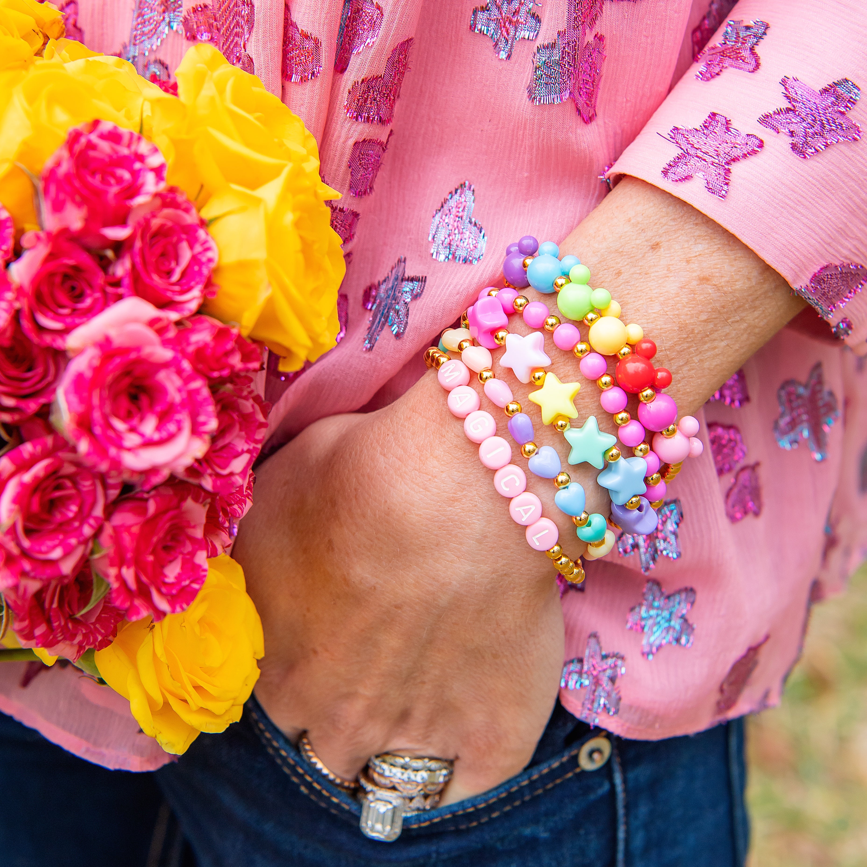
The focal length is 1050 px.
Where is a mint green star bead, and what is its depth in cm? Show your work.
Location: (589, 444)
Edge pixels: (580, 427), (601, 468)
Size in pixels = sqrt((601 - 580)^2 + (468 - 427)^2) = 46 px
Physical size ≈ 1.0 cm
Depth = focal length * physical size / size in pixels = 1050 * 1.0 / 46 = 22.8 cm
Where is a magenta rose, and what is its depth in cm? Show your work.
Location: (136, 406)
Edge pixels: (79, 354), (195, 460)
Size in pixels = sqrt((195 - 79)^2 + (460 - 354)^2) = 157 px
Physical size ≈ 2.9 cm
Depth = focal length * physical size / size in pixels = 1050 * 2.9 / 157 = 19.4 cm
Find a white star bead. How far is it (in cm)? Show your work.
Location: (524, 355)
Edge pixels: (511, 369), (543, 334)
Size in pixels = sqrt((543 - 511)^2 + (369 - 334)^2) = 47 px
Physical size ≈ 1.1 cm
Depth = focal length * physical size / size in pixels = 1050 * 1.1 / 47 = 24.6 cm
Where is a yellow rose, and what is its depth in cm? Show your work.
Location: (190, 662)
Edge pixels: (140, 724), (243, 582)
Size in pixels = sqrt((243 - 140)^2 + (724 - 582)^2) = 175 px
Physical size ≈ 4.0 cm
Depth = focal length * physical size / size in pixels = 1050 * 4.0 / 175 = 24.0 cm
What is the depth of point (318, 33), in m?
0.247
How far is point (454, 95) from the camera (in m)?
0.268
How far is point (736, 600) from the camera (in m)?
0.301
